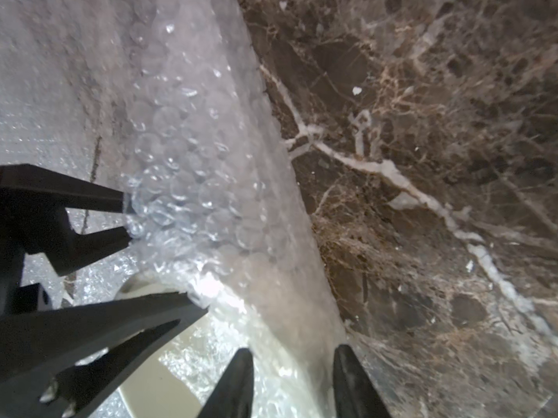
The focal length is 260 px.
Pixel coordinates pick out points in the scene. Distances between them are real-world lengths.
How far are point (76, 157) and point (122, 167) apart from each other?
0.151 feet

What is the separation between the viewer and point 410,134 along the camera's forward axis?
120mm

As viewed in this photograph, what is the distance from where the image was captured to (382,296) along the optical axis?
140 mm

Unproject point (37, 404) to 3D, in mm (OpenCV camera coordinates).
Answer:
(-83, 63, 94)

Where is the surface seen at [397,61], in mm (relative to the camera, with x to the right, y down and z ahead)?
(54, -62, 117)

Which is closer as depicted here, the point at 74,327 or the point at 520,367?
the point at 74,327

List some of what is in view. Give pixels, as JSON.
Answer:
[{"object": "plain cream bowl", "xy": [158, 400]}]

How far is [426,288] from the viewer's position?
0.426 ft

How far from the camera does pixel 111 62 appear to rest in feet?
0.590

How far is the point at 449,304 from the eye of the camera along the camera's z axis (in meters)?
0.127

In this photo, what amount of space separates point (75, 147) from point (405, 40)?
0.233m

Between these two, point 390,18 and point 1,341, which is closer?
point 1,341

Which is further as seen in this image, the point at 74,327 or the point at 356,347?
the point at 356,347

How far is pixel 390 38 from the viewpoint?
116mm

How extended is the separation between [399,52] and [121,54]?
0.542 ft

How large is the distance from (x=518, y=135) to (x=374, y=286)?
0.298 feet

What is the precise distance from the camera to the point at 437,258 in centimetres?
12.5

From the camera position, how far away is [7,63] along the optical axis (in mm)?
218
